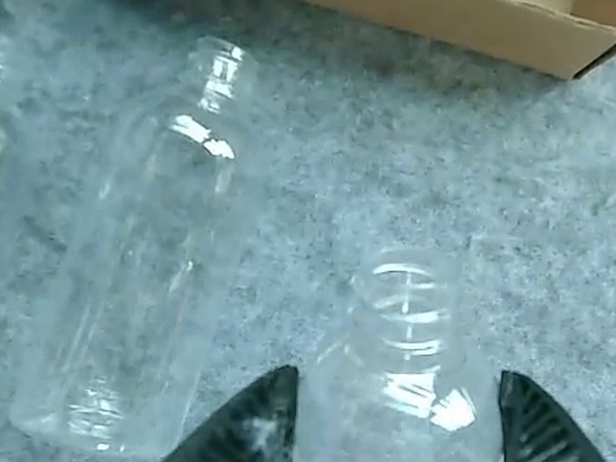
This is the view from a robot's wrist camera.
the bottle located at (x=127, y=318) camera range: 19 cm
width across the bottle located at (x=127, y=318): 4 cm
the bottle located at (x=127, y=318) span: 13 cm
